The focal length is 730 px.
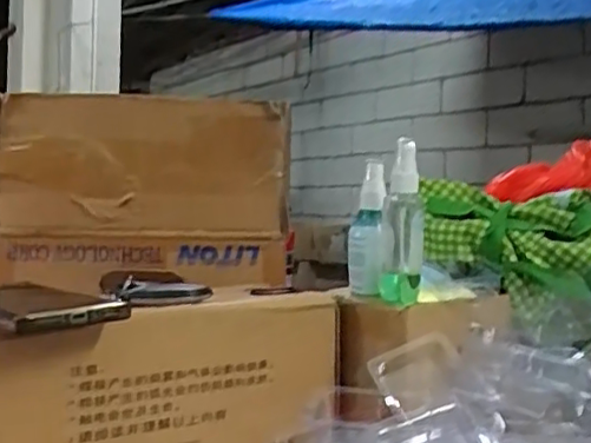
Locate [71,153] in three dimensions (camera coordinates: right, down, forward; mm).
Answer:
(-248, -75, 818)

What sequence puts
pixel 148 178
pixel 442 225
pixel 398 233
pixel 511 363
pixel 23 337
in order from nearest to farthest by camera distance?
pixel 23 337 → pixel 511 363 → pixel 398 233 → pixel 442 225 → pixel 148 178

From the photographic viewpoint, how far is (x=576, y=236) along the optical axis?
670mm

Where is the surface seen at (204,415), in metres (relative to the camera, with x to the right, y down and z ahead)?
(-0.070, 0.149, 0.564)

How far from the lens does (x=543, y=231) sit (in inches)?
27.02

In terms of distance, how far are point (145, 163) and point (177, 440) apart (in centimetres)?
34.3

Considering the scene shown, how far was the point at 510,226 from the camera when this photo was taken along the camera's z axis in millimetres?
694

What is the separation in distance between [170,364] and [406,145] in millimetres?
265

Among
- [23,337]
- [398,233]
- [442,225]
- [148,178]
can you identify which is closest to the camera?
[23,337]

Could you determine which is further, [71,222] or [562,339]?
[71,222]

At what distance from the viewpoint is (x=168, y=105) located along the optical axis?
32.15 inches

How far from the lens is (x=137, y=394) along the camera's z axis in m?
0.532

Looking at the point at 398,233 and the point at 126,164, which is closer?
the point at 398,233

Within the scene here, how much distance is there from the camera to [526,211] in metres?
0.700

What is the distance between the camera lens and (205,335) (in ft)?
1.835

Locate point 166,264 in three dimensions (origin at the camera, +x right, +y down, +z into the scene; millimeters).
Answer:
(-140, 47, 802)

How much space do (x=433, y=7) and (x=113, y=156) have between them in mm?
1952

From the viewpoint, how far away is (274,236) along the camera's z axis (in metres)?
0.834

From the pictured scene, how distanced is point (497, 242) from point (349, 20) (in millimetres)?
2315

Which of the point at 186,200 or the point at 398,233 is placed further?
the point at 186,200

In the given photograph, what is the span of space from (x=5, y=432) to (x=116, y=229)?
0.346 metres

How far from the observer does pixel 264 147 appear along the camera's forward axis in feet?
2.713

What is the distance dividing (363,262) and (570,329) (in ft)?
0.602
